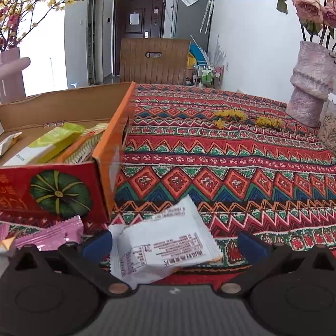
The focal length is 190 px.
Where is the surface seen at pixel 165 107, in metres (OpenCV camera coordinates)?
(-0.005, -0.126, 0.393)

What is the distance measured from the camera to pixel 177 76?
100.5 centimetres

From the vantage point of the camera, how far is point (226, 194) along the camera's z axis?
20.0 centimetres

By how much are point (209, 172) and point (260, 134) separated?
0.175 meters

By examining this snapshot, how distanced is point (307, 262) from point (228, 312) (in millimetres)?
44

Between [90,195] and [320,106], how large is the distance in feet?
1.882

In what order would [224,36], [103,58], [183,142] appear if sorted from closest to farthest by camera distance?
[183,142], [224,36], [103,58]

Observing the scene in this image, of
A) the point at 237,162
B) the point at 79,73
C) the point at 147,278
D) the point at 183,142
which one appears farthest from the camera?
the point at 79,73

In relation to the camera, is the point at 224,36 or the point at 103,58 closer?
the point at 224,36

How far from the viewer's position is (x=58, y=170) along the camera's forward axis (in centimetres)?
11.8

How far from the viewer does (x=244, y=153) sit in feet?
0.881

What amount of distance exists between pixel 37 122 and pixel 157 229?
0.345 meters

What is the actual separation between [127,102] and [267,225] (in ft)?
0.676

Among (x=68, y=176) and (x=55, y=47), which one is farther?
(x=55, y=47)

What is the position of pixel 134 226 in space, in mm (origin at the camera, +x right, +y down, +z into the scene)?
(-26, 44, 140)

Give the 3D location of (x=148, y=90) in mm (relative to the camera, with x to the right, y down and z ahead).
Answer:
(-55, -218, 507)

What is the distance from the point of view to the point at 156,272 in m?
0.108

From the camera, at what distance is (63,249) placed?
7.4 centimetres

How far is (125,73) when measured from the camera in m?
1.020

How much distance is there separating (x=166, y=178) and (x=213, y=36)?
265.1 centimetres

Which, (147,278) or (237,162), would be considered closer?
(147,278)

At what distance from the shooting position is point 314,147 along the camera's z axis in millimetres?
318

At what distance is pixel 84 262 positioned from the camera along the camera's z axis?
6.6 cm
